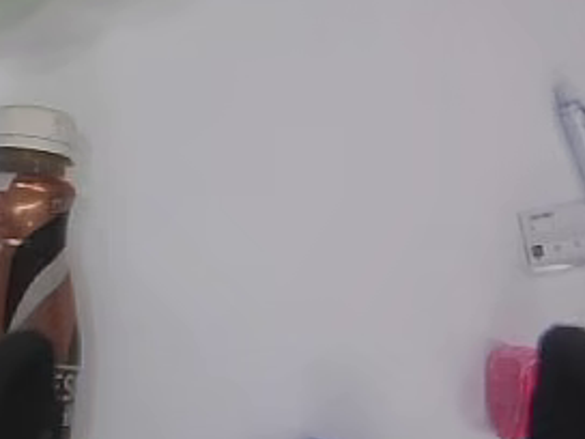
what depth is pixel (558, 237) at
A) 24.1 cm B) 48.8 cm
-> B
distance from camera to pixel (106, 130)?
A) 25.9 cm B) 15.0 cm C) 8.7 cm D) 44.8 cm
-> D
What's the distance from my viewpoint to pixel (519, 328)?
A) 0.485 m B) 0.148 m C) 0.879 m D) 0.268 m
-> A
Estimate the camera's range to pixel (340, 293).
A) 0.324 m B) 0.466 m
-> B
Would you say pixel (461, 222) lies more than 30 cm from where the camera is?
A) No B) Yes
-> B
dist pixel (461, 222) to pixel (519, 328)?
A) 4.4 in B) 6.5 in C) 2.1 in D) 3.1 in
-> C
